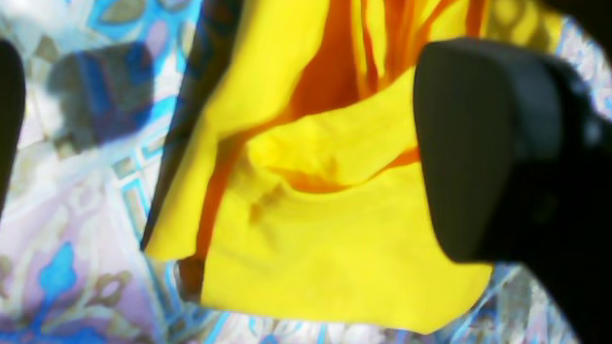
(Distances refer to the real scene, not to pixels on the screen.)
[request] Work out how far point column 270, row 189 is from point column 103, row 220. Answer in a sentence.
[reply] Point column 270, row 189 and point column 103, row 220 are 0.061 m apart.
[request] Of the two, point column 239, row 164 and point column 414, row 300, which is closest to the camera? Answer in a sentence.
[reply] Of the two, point column 239, row 164 and point column 414, row 300, the one nearest the camera is point column 239, row 164.
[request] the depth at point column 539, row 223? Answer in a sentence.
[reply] Along the camera's viewing axis, point column 539, row 223 is 0.079 m out.
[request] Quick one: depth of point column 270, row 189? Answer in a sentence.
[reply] From the viewpoint of this photo, point column 270, row 189 is 0.177 m away.
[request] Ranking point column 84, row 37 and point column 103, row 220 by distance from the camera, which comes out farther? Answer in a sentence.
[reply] Of the two, point column 84, row 37 and point column 103, row 220, the farther is point column 103, row 220.
